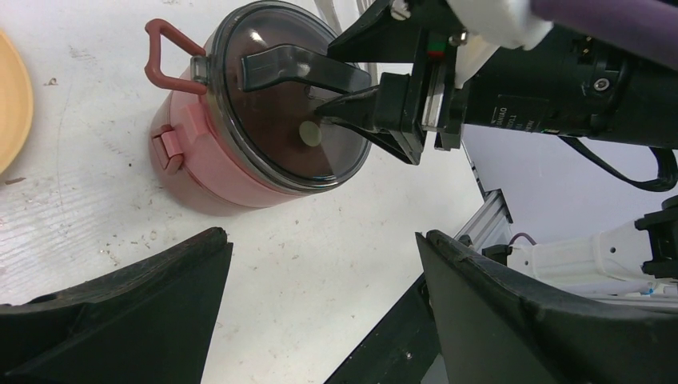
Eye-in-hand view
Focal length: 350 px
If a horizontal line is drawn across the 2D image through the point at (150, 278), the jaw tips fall above it.
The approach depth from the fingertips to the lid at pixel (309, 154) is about 0.108 metres.
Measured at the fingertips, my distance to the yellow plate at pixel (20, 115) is 0.288 metres.
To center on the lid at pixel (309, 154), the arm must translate left.
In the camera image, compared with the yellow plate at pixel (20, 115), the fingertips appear lower.
